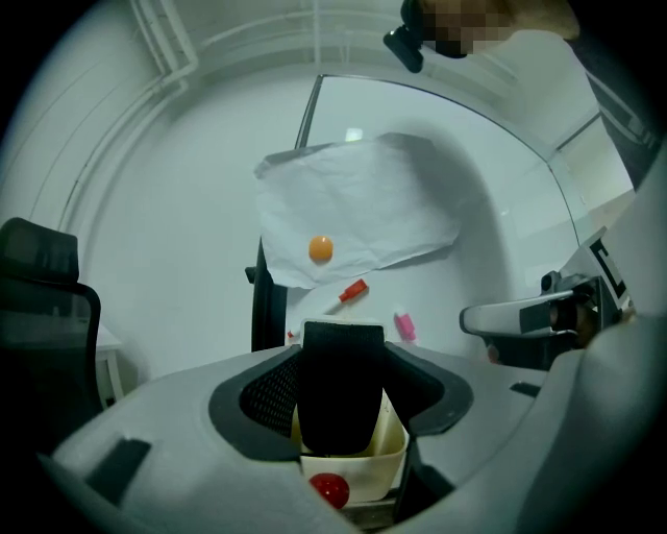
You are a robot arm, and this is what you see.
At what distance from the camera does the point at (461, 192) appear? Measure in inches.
9 in

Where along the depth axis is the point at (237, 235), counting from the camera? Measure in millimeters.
210 mm

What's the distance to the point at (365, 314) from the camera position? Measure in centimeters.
18 cm

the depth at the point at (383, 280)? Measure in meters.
0.19 m

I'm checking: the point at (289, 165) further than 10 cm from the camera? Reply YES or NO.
YES

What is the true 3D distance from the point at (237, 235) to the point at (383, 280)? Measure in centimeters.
22 cm

